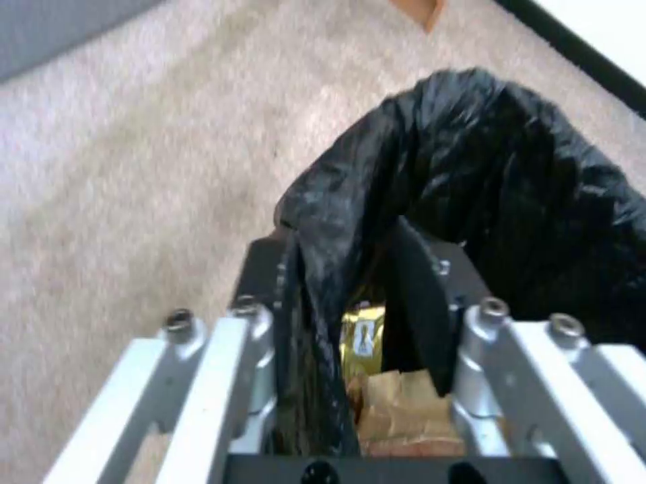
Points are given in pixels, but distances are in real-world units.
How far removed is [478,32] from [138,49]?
78.4cm

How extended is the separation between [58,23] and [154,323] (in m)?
0.316

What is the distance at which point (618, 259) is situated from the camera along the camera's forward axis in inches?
7.38

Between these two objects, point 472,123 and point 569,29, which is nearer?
point 472,123

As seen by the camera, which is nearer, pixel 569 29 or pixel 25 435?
pixel 25 435

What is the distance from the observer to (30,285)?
1.055ft

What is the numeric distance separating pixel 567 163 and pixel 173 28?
545mm

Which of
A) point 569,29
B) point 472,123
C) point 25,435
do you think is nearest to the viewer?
point 472,123

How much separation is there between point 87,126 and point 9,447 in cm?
27.4

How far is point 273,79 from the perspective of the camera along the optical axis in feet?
1.770

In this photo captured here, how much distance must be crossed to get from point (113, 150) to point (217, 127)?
0.435 feet

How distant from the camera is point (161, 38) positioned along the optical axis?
0.497 metres

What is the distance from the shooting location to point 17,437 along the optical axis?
10.88 inches

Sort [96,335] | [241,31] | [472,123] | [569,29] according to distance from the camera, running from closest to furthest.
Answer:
1. [472,123]
2. [96,335]
3. [241,31]
4. [569,29]

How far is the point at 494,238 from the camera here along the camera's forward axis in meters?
0.222

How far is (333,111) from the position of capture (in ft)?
1.827

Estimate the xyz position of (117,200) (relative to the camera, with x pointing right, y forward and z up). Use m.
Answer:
(-0.242, 0.382, 0.036)

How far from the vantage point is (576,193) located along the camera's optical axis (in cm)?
18.7

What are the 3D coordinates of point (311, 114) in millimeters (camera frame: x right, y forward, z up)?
(-20, 537, 156)

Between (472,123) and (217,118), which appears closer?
(472,123)

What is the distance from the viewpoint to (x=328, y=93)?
1.866ft

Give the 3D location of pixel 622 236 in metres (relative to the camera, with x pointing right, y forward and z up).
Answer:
(0.169, 0.184, 0.002)

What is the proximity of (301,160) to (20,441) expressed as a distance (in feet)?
1.251
